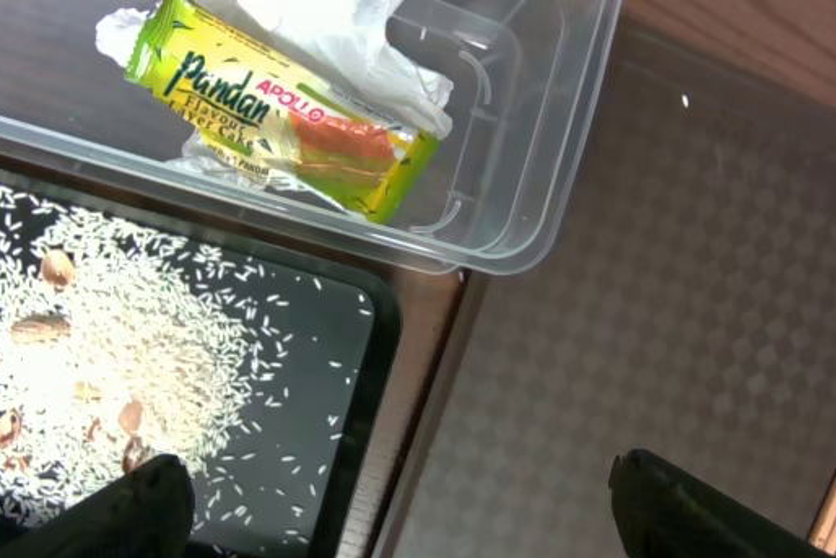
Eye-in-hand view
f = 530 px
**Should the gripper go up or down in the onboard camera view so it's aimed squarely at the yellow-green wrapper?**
up

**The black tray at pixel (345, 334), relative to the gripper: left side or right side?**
left

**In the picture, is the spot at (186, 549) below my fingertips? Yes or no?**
yes

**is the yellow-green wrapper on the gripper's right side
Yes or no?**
no

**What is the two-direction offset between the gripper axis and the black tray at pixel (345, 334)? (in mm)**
28 mm left, 75 mm down

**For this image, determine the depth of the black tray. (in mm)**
289 mm

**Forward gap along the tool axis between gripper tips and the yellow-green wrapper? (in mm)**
186 mm

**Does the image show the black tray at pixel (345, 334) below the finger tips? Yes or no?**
no

